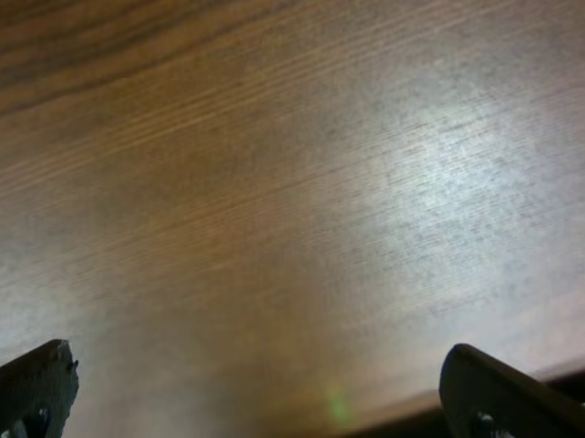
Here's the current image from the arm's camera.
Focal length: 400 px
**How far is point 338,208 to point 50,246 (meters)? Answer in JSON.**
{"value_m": 0.144}

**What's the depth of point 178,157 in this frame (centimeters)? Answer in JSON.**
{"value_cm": 17.3}

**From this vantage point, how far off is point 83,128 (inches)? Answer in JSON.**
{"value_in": 6.3}

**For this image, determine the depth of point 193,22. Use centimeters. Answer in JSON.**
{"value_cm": 14.7}

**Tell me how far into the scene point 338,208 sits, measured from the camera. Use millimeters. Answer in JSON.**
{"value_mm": 202}

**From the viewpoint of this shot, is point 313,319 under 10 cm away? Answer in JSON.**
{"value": false}

